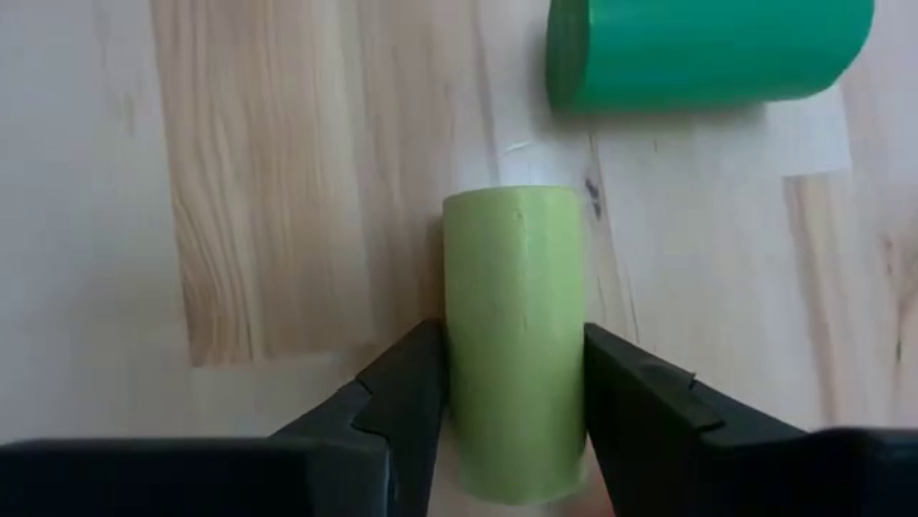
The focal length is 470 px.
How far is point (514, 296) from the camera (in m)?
0.084
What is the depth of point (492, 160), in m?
0.099
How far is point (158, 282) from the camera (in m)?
0.093
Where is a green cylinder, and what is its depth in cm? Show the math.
Position in the image: (641, 55)
Edges: (547, 56), (855, 56)
Apparent size = 855 - 547 = 308 px
Actual size: about 5.8 cm
Depth = focal length * actual size / apparent size = 470 * 5.8 / 308 = 8.9 cm
